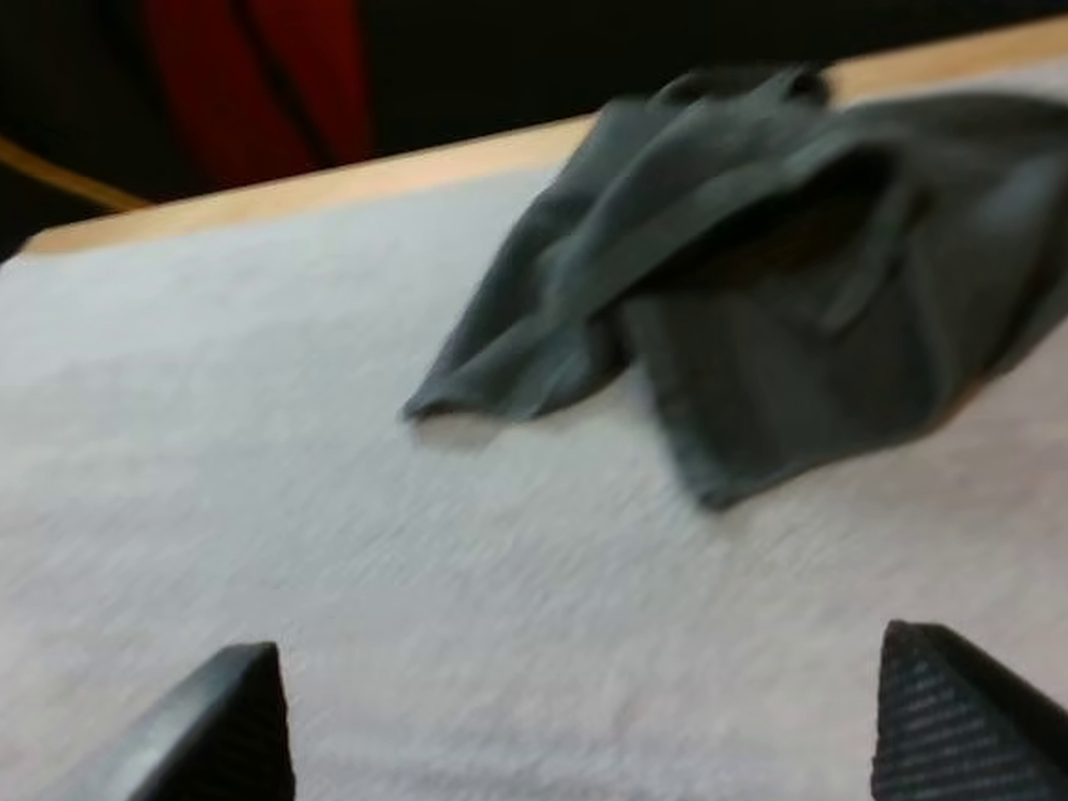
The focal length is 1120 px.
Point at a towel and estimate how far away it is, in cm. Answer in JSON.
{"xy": [770, 249], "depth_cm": 51.0}
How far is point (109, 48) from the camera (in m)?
1.508
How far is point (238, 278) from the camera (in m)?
0.812
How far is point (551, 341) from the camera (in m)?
0.598
